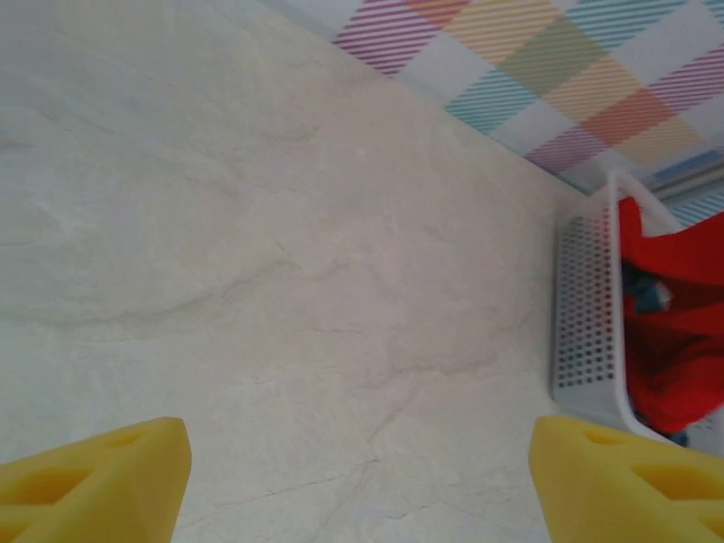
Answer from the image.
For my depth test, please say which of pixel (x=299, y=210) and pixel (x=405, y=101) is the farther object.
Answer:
pixel (x=405, y=101)
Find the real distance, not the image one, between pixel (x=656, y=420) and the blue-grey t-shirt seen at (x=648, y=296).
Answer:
roughly 0.141 m
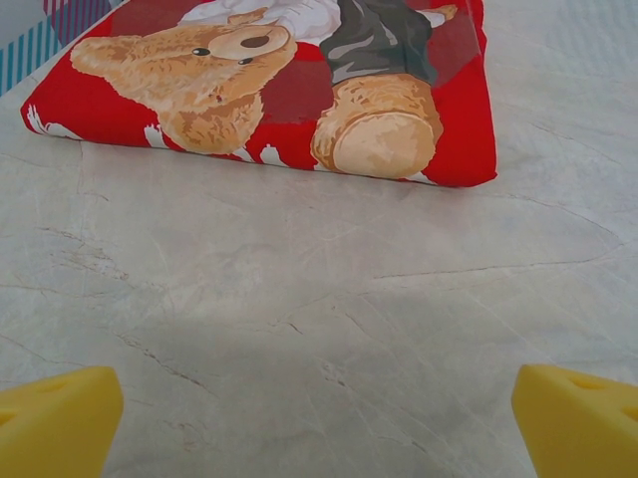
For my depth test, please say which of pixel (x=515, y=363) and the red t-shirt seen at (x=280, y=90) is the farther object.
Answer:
the red t-shirt seen at (x=280, y=90)
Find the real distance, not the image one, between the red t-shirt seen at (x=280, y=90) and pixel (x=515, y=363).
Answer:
roughly 0.161 m
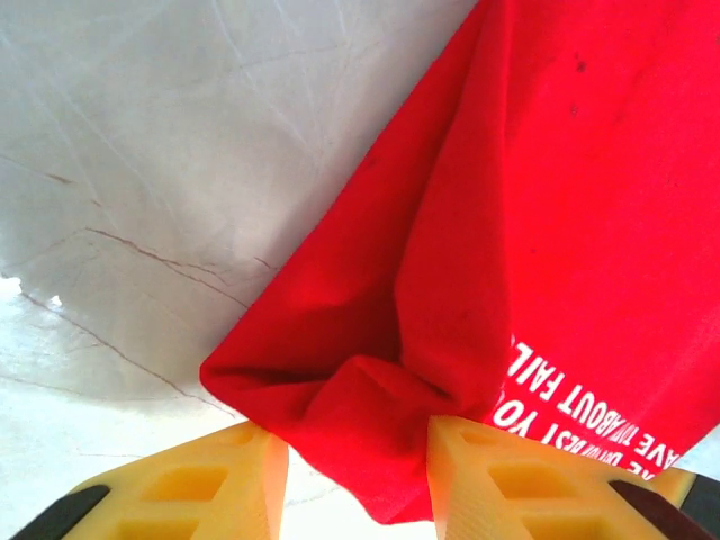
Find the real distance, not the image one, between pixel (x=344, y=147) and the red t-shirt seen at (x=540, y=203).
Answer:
roughly 0.046 m
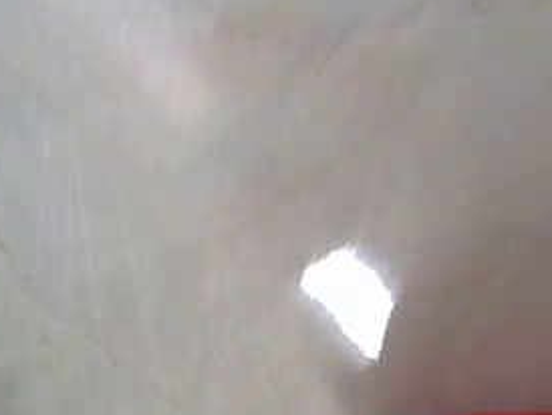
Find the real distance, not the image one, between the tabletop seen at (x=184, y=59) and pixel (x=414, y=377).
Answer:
roughly 0.067 m
